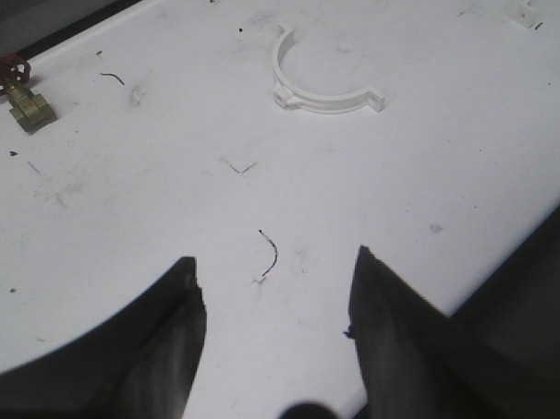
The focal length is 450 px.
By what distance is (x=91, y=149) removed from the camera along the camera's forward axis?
0.441m

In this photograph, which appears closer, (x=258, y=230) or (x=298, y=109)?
(x=258, y=230)

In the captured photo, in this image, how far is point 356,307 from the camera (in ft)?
0.391

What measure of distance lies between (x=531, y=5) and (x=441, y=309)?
1.269 feet

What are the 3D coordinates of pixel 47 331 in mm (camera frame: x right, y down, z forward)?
(-179, 94, 358)

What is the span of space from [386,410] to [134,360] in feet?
0.176

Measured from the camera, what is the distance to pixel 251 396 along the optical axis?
329 millimetres

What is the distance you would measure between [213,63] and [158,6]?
12.3 centimetres

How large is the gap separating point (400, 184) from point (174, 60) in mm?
281

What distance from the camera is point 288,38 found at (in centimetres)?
49.7

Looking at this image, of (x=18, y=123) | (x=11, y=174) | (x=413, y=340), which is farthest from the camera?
(x=18, y=123)

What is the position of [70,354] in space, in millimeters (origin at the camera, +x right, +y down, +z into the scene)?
(-33, 23, 74)

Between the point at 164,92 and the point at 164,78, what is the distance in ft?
0.067

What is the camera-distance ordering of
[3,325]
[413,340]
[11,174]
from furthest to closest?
[11,174], [3,325], [413,340]

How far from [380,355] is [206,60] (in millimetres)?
451

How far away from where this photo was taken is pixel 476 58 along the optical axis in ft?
1.566

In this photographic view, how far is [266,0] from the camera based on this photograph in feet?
1.766

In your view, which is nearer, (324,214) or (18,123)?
(324,214)

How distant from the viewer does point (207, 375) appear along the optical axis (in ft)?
1.105

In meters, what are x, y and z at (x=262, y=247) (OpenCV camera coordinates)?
(-0.014, 0.032, 0.384)

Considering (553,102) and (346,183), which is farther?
(553,102)

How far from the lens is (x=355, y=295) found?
121mm

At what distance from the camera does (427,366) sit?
0.078 m
